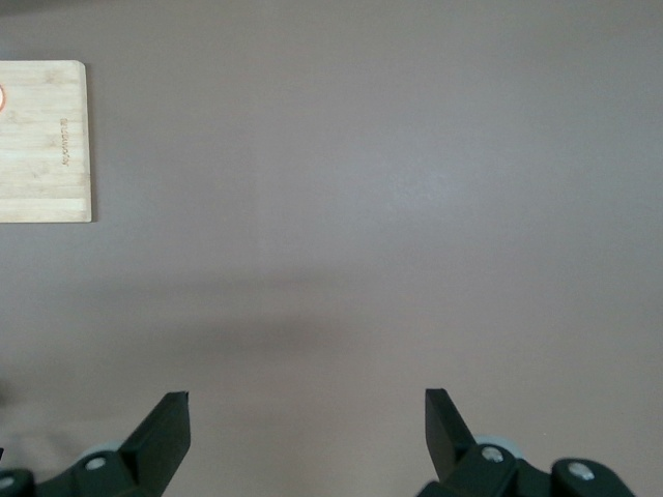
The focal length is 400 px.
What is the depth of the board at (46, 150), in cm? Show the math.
Real size ≈ 23.9 cm
Opposite edges: (46, 61), (46, 222)
Size in pixels = 222 - 61 = 161 px
Distance from the camera = focal length × real size / size in pixels = 400 × 23.9 / 161 = 59.4 cm
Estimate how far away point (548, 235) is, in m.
0.602
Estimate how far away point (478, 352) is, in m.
0.617
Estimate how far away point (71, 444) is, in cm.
64.6
